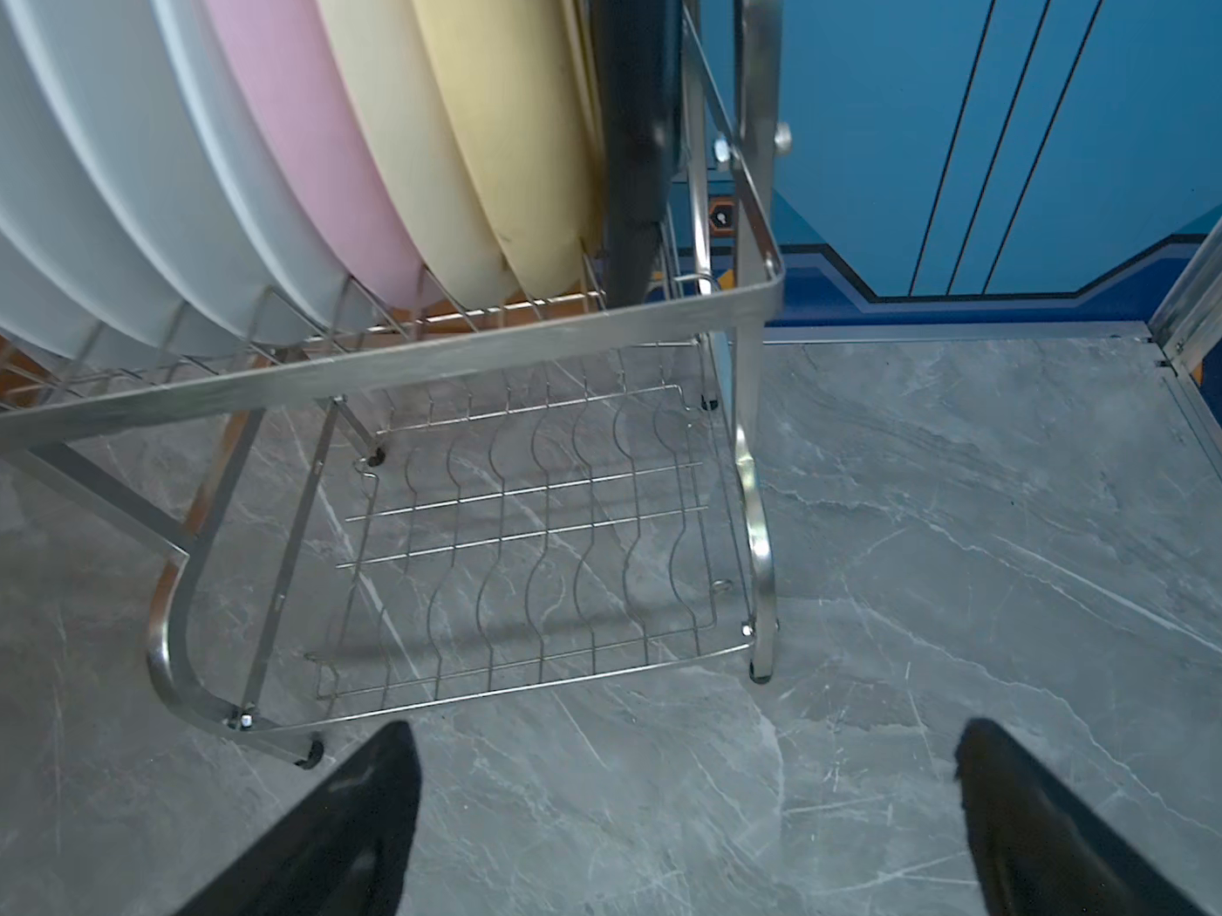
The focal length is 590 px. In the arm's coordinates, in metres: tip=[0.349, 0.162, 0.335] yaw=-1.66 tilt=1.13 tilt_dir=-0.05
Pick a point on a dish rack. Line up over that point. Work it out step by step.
Dish rack: at (529, 537)
Where the gripper would land: (725, 864)
Offset right in the image ≈ -0.152 m
Offset up in the image ≈ 0.205 m
Image right, in the arm's axes = (cos(yaw), sin(yaw)) = (cos(-1.66), sin(-1.66)) = (-0.089, -0.996)
Image up, in the arm's axes = (-sin(yaw), cos(yaw)) = (0.996, -0.089)
Move = offset right * image right + offset up * image up = -0.152 * (-0.089, -0.996) + 0.205 * (0.996, -0.089) = (0.218, 0.133) m
Goal = tip + move = (0.349, 0.162) + (0.218, 0.133) = (0.567, 0.295) m
Length of the move = sqrt(0.218^2 + 0.133^2) = 0.255 m
Lined up before the move (within 0.02 m)? 0.255 >= 0.02, so no
